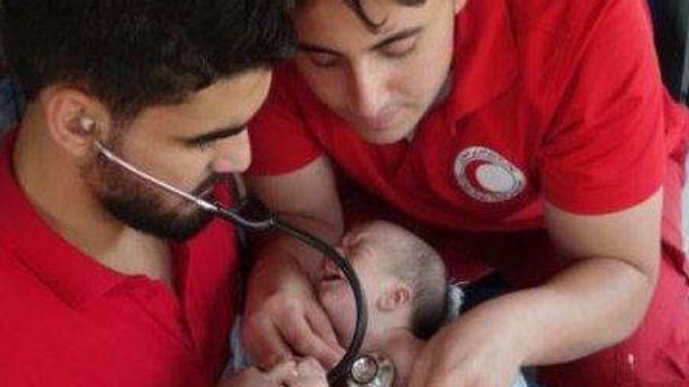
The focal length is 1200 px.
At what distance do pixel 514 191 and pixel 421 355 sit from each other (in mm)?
316

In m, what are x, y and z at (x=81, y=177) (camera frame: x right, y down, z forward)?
(-0.25, -0.02, 1.12)

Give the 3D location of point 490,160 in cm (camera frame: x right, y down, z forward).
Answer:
(18, -4, 152)

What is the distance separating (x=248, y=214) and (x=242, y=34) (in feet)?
1.64

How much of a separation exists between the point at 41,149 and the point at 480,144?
1.96 feet

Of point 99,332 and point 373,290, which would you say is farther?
point 373,290

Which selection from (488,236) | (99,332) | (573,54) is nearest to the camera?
(99,332)

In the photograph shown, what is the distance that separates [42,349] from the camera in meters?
1.09

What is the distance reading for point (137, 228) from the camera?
1.15 metres

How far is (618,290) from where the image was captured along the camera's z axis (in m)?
1.45

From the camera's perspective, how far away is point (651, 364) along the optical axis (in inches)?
62.7

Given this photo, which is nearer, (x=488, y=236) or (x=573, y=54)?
(x=573, y=54)

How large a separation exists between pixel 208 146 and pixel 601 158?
20.4 inches

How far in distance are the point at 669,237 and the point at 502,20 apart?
44 centimetres

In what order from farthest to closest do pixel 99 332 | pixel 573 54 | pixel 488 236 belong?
pixel 488 236 → pixel 573 54 → pixel 99 332

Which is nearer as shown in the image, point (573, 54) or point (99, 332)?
point (99, 332)

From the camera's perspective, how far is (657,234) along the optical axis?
1.51 m

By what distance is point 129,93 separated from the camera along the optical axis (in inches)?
41.0

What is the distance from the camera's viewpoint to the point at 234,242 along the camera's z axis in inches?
57.8

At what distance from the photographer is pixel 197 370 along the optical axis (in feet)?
4.18

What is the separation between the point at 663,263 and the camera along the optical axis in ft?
5.51

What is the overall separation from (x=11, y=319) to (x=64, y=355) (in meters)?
0.06

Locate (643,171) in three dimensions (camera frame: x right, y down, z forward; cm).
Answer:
(35, -3, 144)
